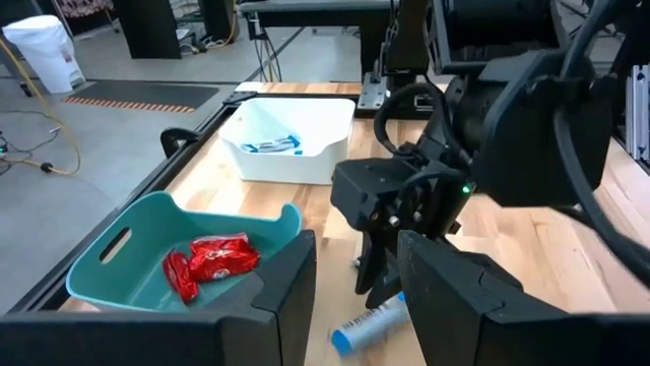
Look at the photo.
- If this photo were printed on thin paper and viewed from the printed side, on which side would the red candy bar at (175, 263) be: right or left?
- left
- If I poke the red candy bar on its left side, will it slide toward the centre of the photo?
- yes
